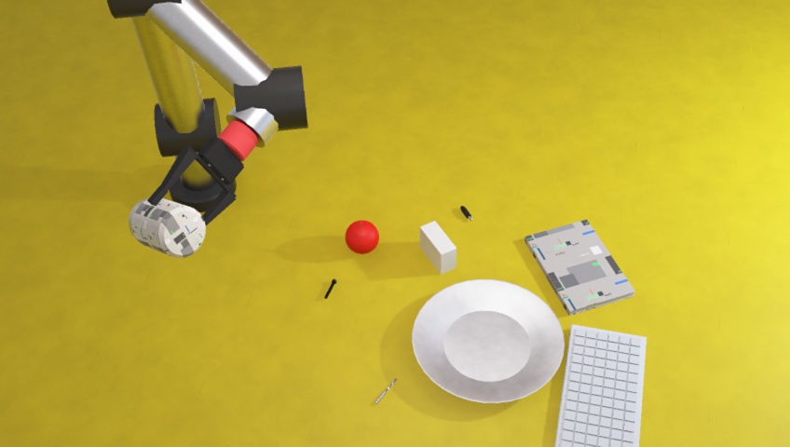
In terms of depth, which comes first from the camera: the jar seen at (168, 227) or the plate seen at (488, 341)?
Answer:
jar
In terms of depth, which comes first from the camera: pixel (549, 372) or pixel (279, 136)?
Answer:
pixel (549, 372)
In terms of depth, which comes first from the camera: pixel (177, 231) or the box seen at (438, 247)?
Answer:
pixel (177, 231)
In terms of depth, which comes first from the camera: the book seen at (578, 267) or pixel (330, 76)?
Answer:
book seen at (578, 267)
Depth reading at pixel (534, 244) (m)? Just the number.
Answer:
1.79
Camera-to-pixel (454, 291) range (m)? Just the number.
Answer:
1.71
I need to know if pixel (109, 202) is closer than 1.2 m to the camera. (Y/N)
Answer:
N
